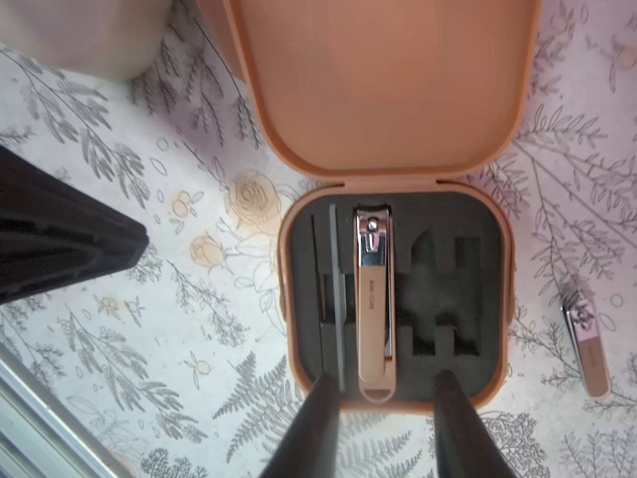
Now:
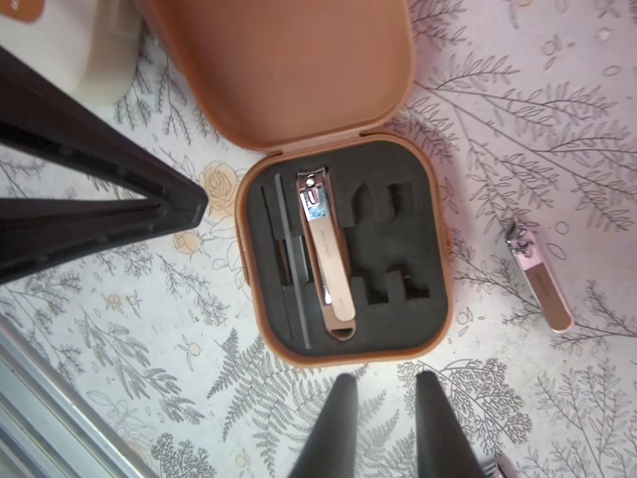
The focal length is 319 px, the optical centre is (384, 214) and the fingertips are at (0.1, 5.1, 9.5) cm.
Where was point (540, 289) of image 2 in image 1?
[589, 359]
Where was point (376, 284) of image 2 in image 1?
[422, 332]
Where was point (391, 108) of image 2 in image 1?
[478, 160]
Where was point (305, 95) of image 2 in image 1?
[379, 125]
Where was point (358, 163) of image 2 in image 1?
[427, 210]
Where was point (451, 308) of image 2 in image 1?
[502, 373]
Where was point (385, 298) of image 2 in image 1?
[432, 349]
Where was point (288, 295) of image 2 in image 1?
[326, 333]
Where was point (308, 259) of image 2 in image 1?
[352, 300]
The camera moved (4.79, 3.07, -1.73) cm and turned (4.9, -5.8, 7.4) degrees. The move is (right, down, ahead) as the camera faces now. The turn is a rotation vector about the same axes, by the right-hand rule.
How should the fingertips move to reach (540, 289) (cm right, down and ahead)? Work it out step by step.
Same point in image 1: (589, 359)
Lens distortion: small
Without the rotation = (589, 359) rotated by (-4.9, 5.8, -7.4) degrees = (670, 373)
Disparity in x = 670 − 540 = 130 px
Pixels from centre = 670 − 384 = 286 px
Depth = (focal length × move right − pixels from centre × move ahead) ÷ disparity = (319 × 4.79 − 286 × (-1.73)) ÷ 130 = (1528.01 − (-494.78)) ÷ 130 = 2022.79 ÷ 130 = 15.6 cm
Right of the camera ≈ 7.6 cm
Down from the camera ≈ 3.4 cm
Offset = (right, down, depth) − fingertips = (7.6, 3.4, 15.6) − (0.1, 5.1, 9.5) = (7.5, -1.7, 6.1) cm
Between the fingers? no
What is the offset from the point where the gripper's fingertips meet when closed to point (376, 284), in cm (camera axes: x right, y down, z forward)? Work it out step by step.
Same point in image 1: (422, 332)
Lens distortion: small
Without the rotation = (422, 332) rotated by (-4.9, 5.8, -7.4) degrees = (475, 358)
Disparity in x = 475 − 376 = 99 px
Pixels from centre = 475 − 384 = 91 px
Depth = (focal length × move right − pixels from centre × move ahead) ÷ disparity = (319 × 4.79 − 91 × (-1.73)) ÷ 99 = (1528.01 − (-157.43)) ÷ 99 = 1685.44 ÷ 99 = 17.0 cm
Right of the camera ≈ -0.4 cm
Down from the camera ≈ 3.5 cm
Offset = (right, down, depth) − fingertips = (-0.4, 3.5, 17.0) − (0.1, 5.1, 9.5) = (-0.5, -1.6, 7.5) cm
Between the fingers? no
